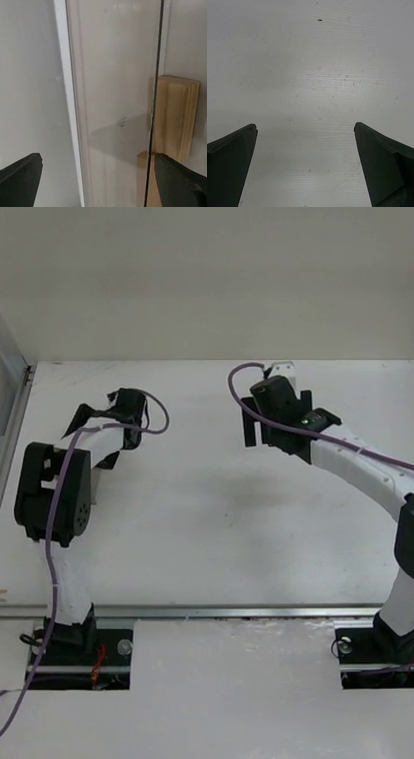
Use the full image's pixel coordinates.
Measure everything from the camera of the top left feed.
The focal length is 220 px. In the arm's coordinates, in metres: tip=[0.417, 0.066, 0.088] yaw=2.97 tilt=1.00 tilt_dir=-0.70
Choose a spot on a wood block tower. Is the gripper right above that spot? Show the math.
Wood block tower: at (175, 118)
Spot straight below the gripper: (163, 130)
Offset right in the image ≈ 0.016 m
Offset up in the image ≈ 0.019 m
Image right, in the arm's axes = (cos(yaw), sin(yaw)) = (cos(2.97), sin(2.97)) = (-0.985, 0.171)
Image up, in the arm's axes = (-sin(yaw), cos(yaw)) = (-0.171, -0.985)
Move = offset right · image right + offset up · image up = 0.016 · (-0.985, 0.171) + 0.019 · (-0.171, -0.985) = (-0.019, -0.016) m
New position = tip + move = (0.417, 0.066) + (-0.019, -0.016) = (0.398, 0.050) m
Distance to move = √((-0.019)² + (-0.016)²) = 0.025 m
Lined up (within 0.02 m)? 0.025 ≥ 0.02, so no
